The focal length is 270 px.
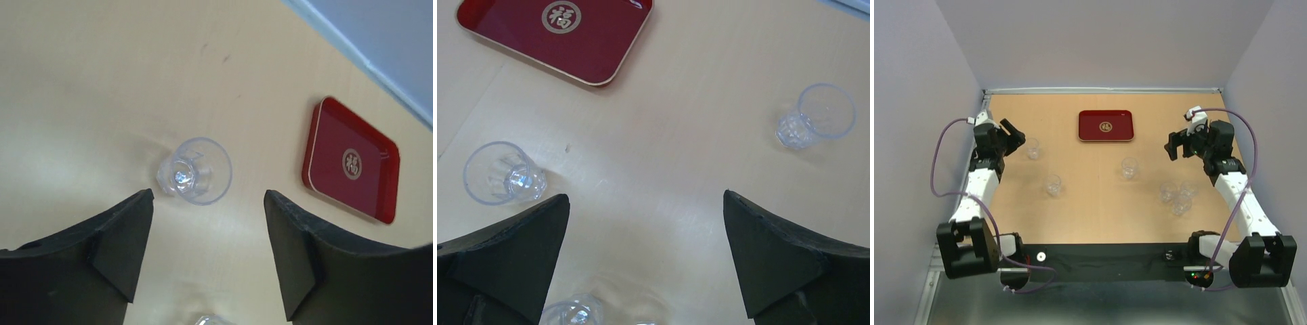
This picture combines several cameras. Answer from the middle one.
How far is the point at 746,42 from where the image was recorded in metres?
0.381

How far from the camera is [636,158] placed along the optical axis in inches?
13.21

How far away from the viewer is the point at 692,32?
1.252 feet

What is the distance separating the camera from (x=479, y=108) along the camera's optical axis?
0.345 metres

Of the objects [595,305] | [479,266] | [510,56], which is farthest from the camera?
[510,56]

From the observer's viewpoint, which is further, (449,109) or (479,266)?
(449,109)

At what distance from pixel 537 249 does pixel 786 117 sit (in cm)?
33.9

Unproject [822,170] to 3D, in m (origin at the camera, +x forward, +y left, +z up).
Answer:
(0.339, -0.215, -0.007)

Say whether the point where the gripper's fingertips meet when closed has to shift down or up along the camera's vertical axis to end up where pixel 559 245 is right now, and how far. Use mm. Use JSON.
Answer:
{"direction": "down", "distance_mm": 21}

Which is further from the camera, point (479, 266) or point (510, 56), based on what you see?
point (510, 56)

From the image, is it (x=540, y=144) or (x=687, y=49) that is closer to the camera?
(x=540, y=144)

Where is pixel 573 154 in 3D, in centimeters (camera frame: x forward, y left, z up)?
(33.5, 10.2, 1.3)

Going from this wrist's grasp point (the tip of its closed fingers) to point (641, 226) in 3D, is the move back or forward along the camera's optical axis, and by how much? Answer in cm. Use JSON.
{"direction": "forward", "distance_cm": 16.7}

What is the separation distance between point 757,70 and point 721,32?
0.251 feet

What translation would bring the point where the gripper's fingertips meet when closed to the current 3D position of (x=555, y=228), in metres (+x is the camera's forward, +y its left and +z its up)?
(-0.022, 0.042, -0.011)

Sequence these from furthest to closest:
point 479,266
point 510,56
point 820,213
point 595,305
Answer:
point 510,56 > point 820,213 > point 595,305 > point 479,266

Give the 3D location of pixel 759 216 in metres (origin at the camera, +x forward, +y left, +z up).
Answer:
(0.102, -0.040, -0.020)

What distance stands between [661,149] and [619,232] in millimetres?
113

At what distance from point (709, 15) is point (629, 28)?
119 millimetres

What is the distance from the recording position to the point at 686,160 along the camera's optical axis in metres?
0.337

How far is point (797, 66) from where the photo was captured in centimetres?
37.4

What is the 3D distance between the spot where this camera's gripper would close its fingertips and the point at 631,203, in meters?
0.177

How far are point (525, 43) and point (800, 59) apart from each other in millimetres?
386

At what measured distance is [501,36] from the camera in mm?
367

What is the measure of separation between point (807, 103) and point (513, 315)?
0.392 metres

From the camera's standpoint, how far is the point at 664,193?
1.070ft

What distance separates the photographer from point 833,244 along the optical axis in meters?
0.075
